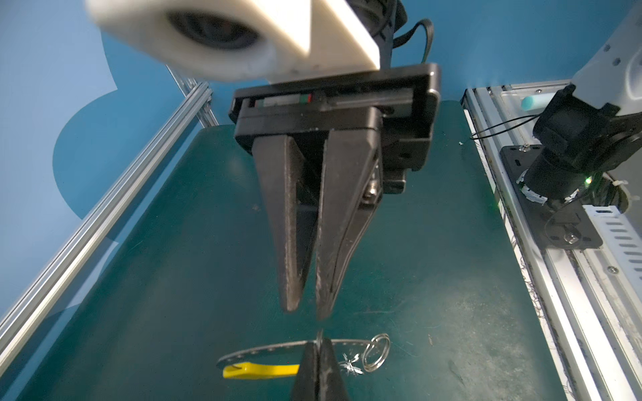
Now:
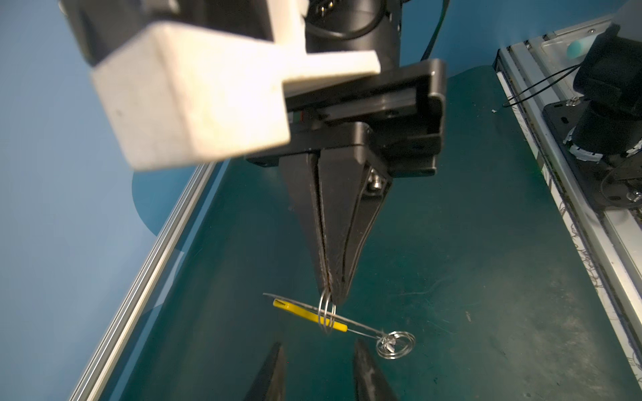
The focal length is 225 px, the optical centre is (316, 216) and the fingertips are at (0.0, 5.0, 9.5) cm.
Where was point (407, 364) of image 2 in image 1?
[368, 389]
